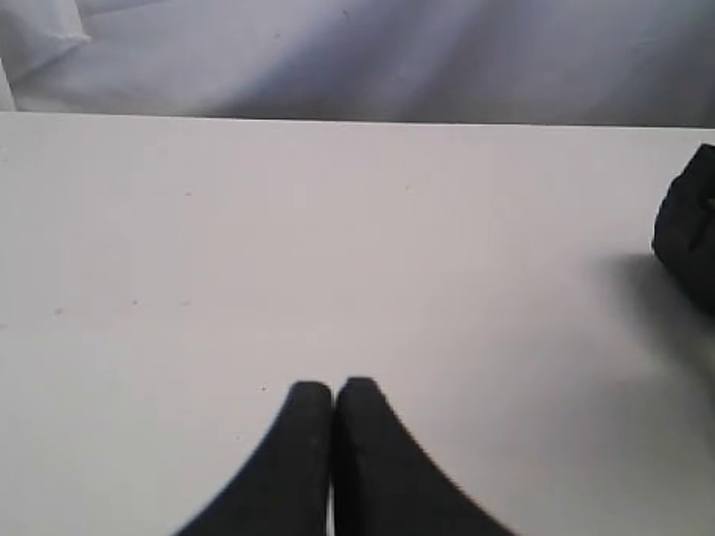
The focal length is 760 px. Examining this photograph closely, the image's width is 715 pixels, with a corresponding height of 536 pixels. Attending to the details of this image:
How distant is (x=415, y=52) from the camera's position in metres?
0.840

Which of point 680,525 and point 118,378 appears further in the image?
point 118,378

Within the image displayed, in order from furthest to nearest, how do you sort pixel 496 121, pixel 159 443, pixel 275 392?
pixel 496 121 > pixel 275 392 > pixel 159 443

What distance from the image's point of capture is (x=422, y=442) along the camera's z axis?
1.212 ft

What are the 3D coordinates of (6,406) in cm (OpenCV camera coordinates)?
(-17.4, 6.9, 37.8)

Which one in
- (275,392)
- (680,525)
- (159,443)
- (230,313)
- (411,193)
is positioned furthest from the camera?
(411,193)

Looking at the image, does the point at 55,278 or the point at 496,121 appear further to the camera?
the point at 496,121

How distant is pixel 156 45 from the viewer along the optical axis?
824 millimetres

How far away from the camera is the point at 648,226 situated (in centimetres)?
55.4

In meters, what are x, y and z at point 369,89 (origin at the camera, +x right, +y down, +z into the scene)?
(0.013, -0.200, 0.854)

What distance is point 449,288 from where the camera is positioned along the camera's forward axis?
0.479m

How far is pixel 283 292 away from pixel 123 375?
111 millimetres

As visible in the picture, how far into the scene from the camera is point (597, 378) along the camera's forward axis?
414mm

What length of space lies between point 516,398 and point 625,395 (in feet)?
0.187

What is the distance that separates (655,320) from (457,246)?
131 mm

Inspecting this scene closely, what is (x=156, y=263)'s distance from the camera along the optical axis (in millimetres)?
489

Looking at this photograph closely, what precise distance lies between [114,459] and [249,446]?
6.2 centimetres

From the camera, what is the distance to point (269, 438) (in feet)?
0.315

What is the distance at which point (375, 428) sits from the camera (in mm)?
99

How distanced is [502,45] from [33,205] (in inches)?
21.17

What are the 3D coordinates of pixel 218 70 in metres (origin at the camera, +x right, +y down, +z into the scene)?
(-0.153, -0.217, 0.833)

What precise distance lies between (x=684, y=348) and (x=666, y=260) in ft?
0.201

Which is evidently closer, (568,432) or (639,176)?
(568,432)
